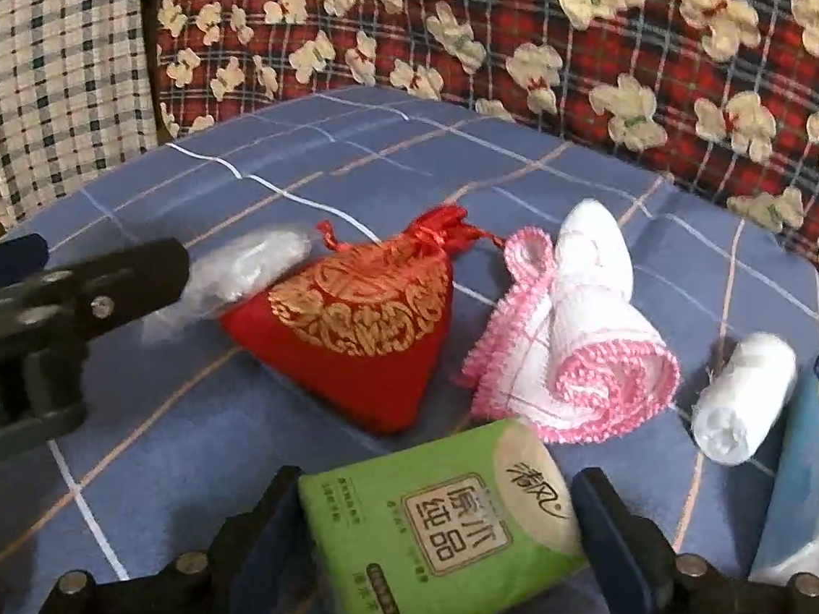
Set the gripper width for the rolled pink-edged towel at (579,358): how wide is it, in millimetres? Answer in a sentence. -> The real-world width of the rolled pink-edged towel at (579,358) is close to 65 millimetres.
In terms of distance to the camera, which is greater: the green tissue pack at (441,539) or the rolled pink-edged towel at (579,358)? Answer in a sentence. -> Comparing how far the green tissue pack at (441,539) and the rolled pink-edged towel at (579,358) are from the camera, the farther is the rolled pink-edged towel.
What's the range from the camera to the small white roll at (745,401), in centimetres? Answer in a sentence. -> The small white roll at (745,401) is at a depth of 14.4 centimetres.
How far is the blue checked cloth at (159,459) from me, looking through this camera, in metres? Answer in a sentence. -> The blue checked cloth at (159,459) is at a depth of 0.130 metres.
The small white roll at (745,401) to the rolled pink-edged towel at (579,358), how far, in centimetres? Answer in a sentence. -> Measured point to point, the small white roll at (745,401) and the rolled pink-edged towel at (579,358) are 8.0 centimetres apart.
